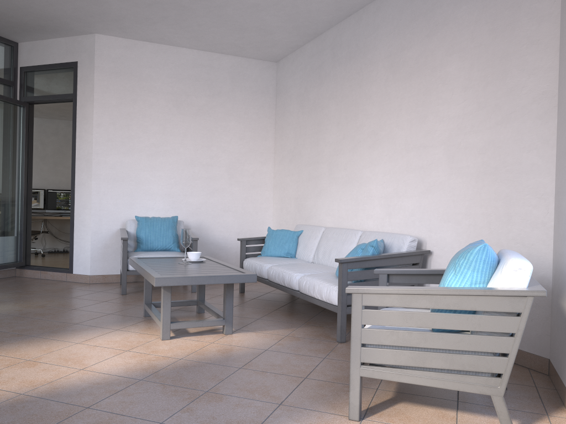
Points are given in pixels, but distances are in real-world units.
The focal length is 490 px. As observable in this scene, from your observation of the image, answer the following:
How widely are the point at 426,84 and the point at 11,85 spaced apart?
497 centimetres

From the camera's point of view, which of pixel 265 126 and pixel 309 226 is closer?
pixel 309 226

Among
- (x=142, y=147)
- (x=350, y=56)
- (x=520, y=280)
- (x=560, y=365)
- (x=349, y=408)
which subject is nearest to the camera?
(x=520, y=280)

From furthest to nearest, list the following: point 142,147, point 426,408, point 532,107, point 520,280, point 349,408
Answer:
point 142,147 → point 532,107 → point 426,408 → point 349,408 → point 520,280

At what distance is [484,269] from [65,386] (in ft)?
7.00

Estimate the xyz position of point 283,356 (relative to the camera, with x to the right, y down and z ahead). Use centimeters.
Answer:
(0, 92, 311)

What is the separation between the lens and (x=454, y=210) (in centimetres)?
359

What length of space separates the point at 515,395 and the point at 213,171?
452cm

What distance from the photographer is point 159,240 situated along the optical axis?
5499 mm

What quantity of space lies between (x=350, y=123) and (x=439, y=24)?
1.37 meters

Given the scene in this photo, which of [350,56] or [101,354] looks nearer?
[101,354]

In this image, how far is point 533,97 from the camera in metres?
3.01

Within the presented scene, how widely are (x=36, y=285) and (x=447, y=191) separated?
4512 millimetres

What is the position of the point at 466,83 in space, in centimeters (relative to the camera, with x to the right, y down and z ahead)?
(132, -92, 351)

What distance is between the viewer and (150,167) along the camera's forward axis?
5951 millimetres

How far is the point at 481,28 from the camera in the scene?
340cm

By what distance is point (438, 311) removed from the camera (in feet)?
7.33

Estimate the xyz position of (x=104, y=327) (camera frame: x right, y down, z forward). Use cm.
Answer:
(-136, 88, 373)

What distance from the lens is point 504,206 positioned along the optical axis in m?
3.19

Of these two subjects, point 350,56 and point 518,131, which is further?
point 350,56

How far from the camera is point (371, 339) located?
85.5 inches

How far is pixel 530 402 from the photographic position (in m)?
2.47

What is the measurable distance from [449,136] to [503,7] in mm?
914
